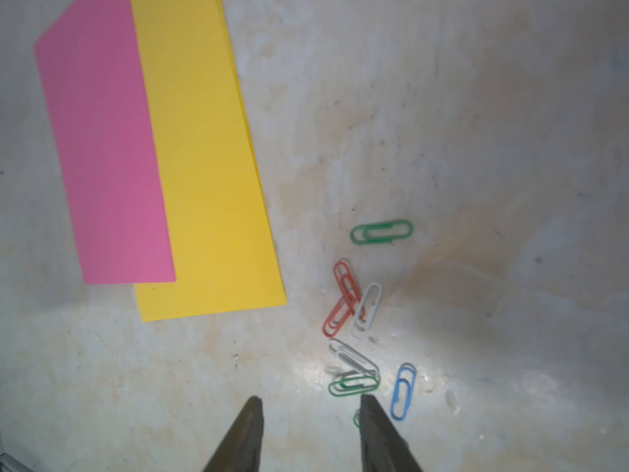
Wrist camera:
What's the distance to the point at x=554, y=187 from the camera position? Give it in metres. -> ~0.091 m.
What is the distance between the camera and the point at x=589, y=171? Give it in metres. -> ~0.087 m.
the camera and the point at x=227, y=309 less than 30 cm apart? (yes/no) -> Yes.
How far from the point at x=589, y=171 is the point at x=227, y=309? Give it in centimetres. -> ~17.8 cm.
